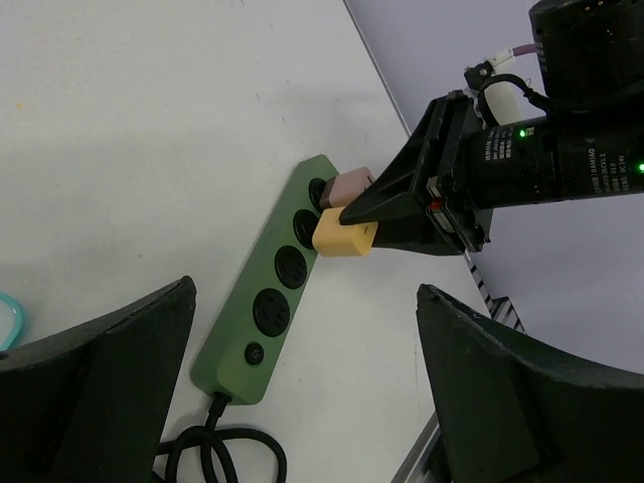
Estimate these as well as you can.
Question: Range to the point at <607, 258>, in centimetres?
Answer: about 59.4cm

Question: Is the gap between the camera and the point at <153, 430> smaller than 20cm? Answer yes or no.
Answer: yes

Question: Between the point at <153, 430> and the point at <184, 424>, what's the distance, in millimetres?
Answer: about 164mm

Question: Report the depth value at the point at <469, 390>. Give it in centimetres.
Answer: about 9.6cm

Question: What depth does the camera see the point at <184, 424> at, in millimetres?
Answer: about 259mm

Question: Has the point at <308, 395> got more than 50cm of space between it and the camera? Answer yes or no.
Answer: no

